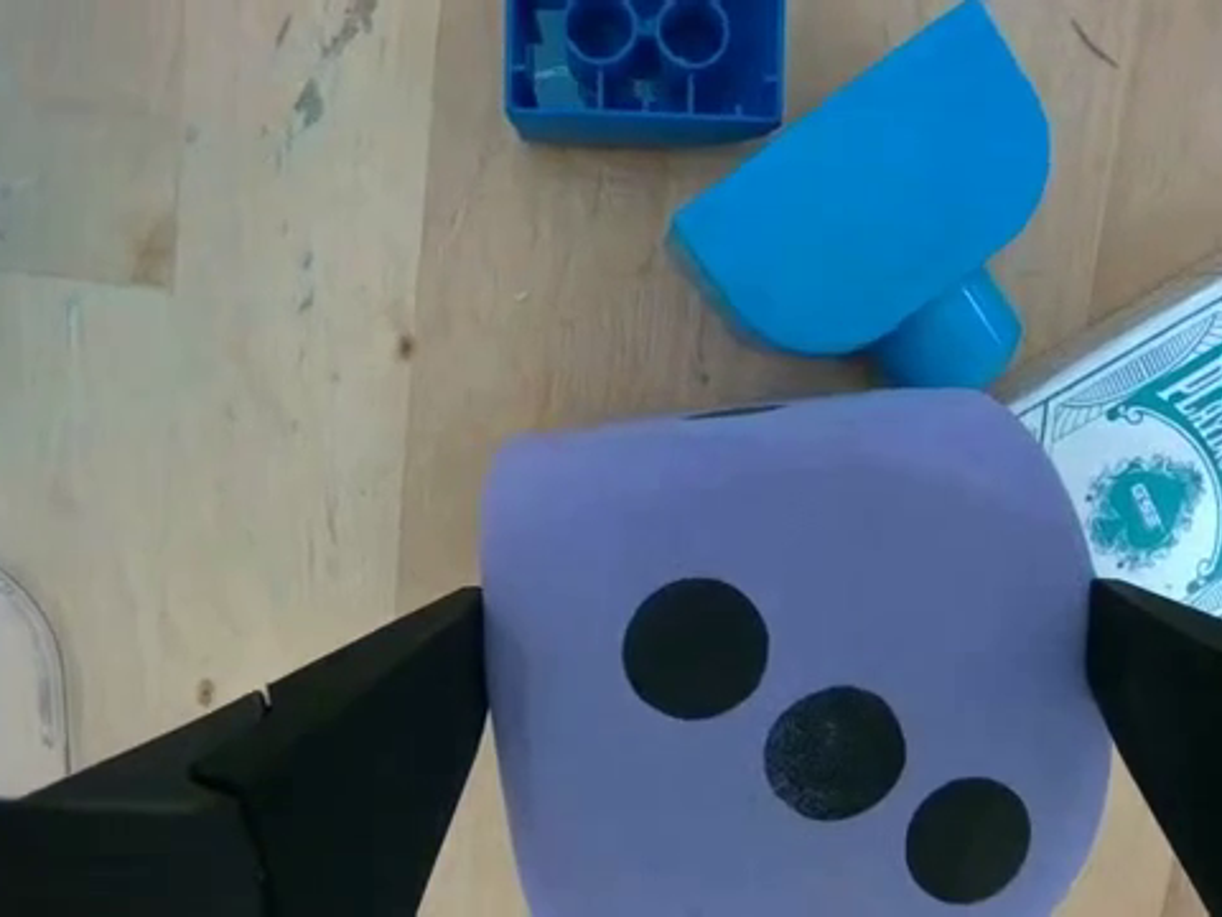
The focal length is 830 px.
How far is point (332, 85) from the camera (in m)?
0.138
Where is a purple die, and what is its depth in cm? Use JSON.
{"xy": [798, 724], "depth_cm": 10.0}
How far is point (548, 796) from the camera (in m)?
0.098
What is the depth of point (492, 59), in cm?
13.9
